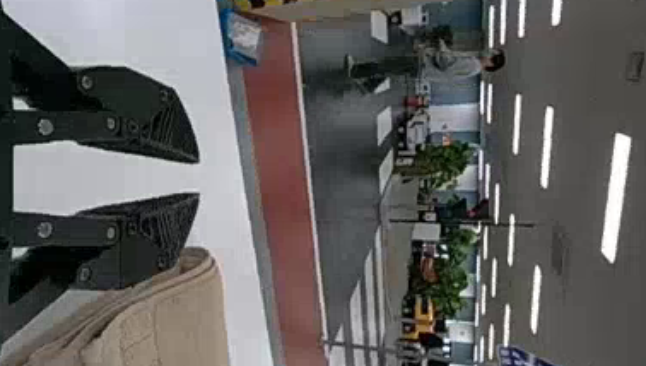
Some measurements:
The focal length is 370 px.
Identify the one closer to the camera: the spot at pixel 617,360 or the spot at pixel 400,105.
the spot at pixel 617,360
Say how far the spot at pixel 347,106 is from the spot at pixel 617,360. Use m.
approximately 3.82 m
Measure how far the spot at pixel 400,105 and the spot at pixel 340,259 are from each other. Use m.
approximately 7.47 m
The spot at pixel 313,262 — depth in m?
approximately 3.34 m
